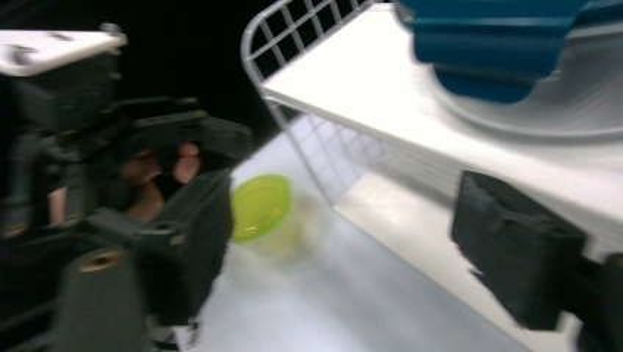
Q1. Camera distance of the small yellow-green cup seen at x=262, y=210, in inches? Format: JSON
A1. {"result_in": 15.7}

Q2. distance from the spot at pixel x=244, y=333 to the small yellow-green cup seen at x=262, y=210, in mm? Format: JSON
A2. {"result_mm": 141}

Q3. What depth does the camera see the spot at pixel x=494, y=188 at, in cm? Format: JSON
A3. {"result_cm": 8.4}

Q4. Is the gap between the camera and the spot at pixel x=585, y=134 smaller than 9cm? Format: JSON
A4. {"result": false}

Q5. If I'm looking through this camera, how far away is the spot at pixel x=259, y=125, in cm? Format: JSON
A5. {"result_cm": 62.7}

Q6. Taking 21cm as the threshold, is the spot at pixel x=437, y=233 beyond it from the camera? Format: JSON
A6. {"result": true}

